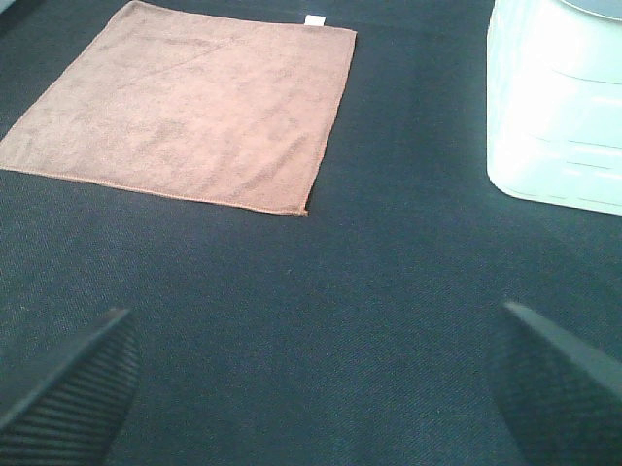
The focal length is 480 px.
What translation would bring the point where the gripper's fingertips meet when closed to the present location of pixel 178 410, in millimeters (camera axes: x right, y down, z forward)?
(-91, 101, 213)

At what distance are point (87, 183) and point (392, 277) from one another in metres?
0.296

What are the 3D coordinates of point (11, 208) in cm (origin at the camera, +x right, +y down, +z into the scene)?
(-27.1, -0.7, 44.3)

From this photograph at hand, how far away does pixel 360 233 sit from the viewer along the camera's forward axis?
43.0cm

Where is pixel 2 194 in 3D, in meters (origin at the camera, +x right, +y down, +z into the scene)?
(-0.285, -0.020, 0.453)

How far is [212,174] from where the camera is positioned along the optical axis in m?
0.473

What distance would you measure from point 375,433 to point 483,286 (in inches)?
5.85

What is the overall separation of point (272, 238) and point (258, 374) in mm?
121

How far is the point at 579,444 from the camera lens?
0.282ft

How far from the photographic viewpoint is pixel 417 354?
14.16 inches

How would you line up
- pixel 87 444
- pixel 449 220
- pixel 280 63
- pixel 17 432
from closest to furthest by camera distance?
pixel 17 432 < pixel 87 444 < pixel 449 220 < pixel 280 63

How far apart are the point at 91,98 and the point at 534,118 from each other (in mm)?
450

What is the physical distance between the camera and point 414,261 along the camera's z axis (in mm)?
411

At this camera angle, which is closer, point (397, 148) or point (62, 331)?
point (62, 331)

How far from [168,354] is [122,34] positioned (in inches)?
17.64

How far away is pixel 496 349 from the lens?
0.385 feet

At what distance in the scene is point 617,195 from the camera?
422mm

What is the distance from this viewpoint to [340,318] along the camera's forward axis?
1.237ft

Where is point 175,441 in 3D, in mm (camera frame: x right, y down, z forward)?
(-89, 147, 321)

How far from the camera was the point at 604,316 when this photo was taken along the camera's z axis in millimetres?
381

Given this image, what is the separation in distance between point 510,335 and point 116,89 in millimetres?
544

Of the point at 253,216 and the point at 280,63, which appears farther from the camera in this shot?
the point at 280,63

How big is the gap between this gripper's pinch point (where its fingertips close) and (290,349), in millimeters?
251

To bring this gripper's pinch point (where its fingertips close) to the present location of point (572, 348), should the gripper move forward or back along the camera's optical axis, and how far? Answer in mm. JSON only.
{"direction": "back", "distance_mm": 27}

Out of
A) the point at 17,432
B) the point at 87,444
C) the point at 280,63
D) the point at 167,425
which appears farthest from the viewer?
the point at 280,63

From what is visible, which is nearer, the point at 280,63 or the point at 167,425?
the point at 167,425

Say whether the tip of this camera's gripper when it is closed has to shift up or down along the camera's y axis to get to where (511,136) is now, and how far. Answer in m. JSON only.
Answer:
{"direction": "up", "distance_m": 0.099}
